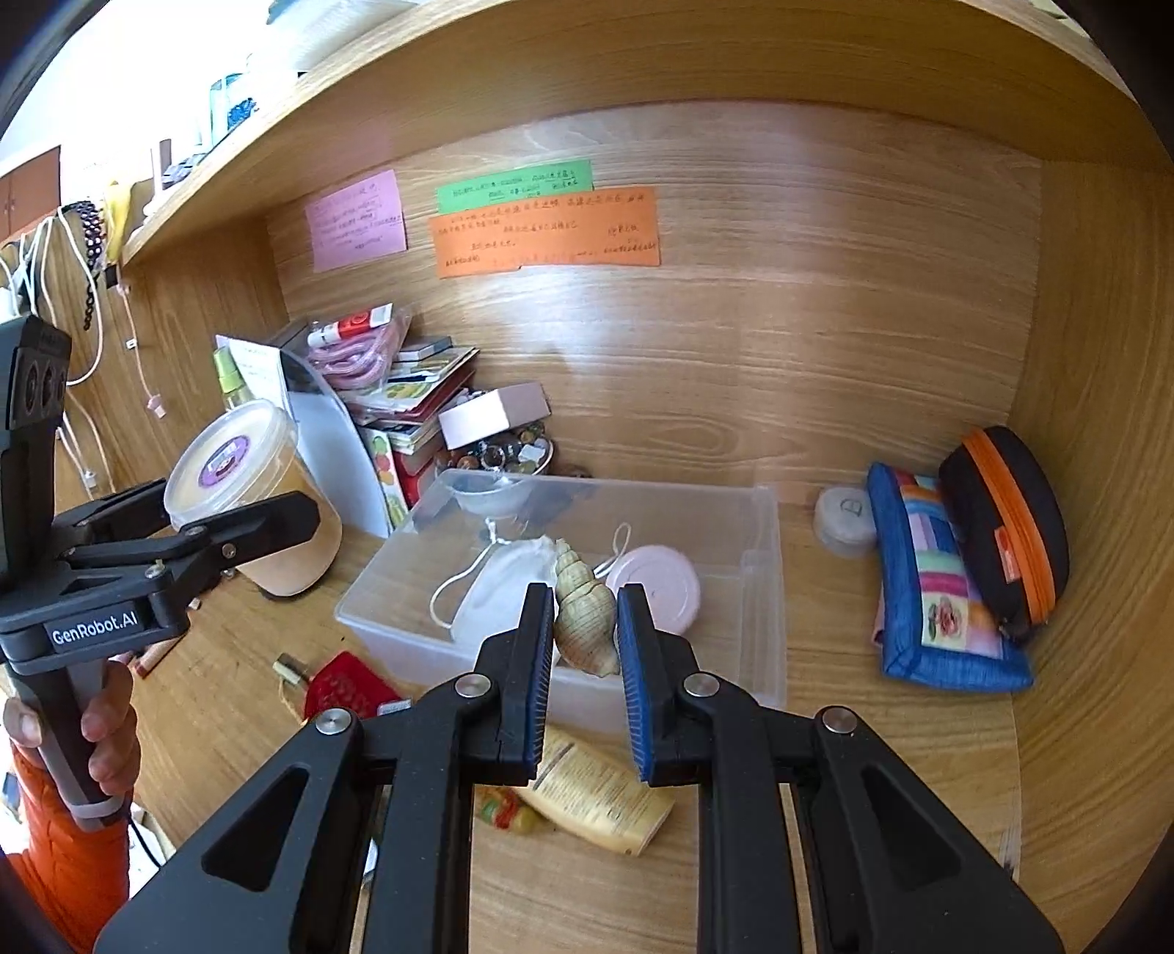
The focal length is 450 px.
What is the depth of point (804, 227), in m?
0.255
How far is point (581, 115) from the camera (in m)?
0.253
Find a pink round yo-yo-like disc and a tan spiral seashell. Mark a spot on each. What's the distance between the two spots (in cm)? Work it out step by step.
Pink round yo-yo-like disc: at (670, 581), depth ~ 26.8 cm
Tan spiral seashell: at (585, 624), depth ~ 11.6 cm
Offset across the image ~ 5.7 cm
Depth offset = 26.8 - 11.6 = 15.2 cm
Straight-line distance = sqrt(offset across the image**2 + depth offset**2) = sqrt(5.7**2 + 15.2**2) = 16.2 cm
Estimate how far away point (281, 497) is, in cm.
13.1
